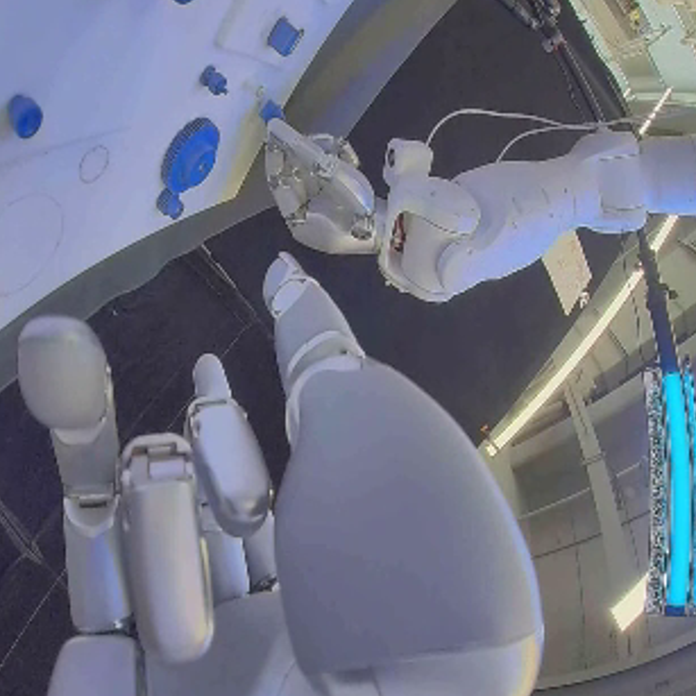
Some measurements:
The actual distance between point (531, 493) and point (565, 400) is close to 0.8m.
The z-distance from the camera to point (436, 388) is 1.1m.
In this image, the depth of point (531, 493) is roughly 2.4m.
The depth of point (549, 533) is 2.3m.
